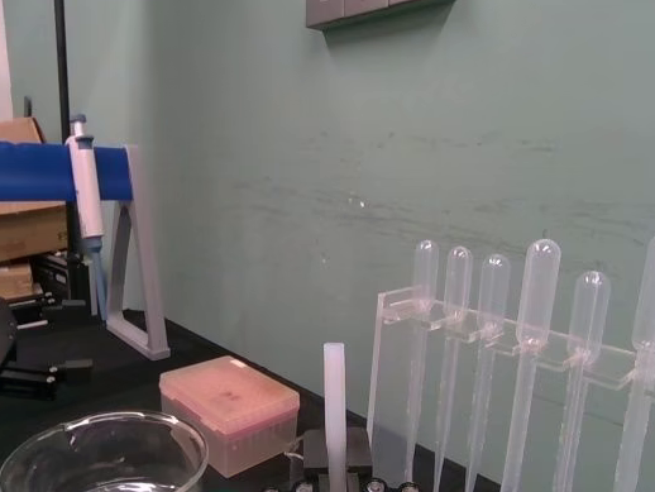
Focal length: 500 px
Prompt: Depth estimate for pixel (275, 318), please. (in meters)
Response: It's roughly 1.040 m from the lens.

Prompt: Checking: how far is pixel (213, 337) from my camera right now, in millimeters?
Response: Roughly 1219 mm.

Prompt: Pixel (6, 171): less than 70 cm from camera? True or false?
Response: true

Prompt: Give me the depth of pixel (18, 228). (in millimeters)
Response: Approximately 1619 mm.

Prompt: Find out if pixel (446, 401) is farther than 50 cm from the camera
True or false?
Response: false

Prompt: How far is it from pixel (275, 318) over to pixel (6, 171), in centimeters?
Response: Straight line: 61.0 cm.

